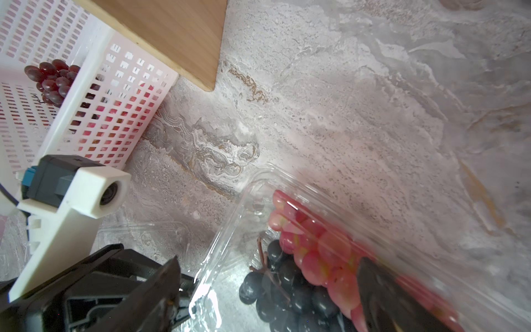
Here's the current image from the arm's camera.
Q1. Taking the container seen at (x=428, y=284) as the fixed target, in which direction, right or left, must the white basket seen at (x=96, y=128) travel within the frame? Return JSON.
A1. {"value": "right"}

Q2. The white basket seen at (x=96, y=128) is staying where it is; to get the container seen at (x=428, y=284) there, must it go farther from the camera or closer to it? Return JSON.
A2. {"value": "farther"}

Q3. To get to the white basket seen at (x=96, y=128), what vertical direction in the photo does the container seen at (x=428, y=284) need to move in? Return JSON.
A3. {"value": "up"}

